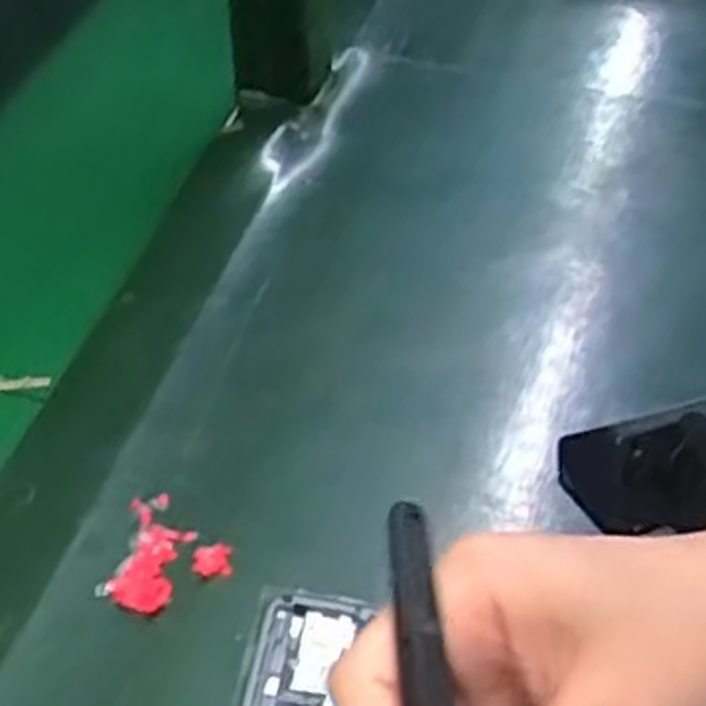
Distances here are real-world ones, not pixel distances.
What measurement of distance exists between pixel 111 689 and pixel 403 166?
12.32 inches

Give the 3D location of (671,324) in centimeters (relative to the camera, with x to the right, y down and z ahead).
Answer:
(13.7, -1.2, 50.3)

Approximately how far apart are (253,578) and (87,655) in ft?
0.203

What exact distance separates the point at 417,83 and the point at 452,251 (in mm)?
148

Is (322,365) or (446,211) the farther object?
(446,211)

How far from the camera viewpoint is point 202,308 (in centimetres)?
51.0

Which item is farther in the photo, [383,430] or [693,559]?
[383,430]

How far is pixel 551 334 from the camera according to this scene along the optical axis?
50.0 cm

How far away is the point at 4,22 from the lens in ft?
3.657

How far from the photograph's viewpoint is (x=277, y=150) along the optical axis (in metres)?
0.581

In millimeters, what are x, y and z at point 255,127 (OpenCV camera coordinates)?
(-51, -118, 601)

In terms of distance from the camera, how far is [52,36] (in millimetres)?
1125

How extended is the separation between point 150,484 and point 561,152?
286 mm

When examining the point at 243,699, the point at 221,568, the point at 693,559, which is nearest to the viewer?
the point at 693,559

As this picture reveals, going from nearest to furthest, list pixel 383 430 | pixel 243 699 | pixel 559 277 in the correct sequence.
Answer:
pixel 243 699
pixel 383 430
pixel 559 277

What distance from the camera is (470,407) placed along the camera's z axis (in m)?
0.473

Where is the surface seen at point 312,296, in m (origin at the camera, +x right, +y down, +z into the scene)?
(-0.018, -0.025, 0.521)

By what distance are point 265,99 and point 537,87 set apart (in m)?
0.157

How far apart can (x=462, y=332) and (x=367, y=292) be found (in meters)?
0.047

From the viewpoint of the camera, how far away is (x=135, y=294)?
0.505 meters

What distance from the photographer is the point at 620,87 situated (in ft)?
2.119

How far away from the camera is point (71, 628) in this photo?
0.389 m

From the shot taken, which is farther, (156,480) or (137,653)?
(156,480)
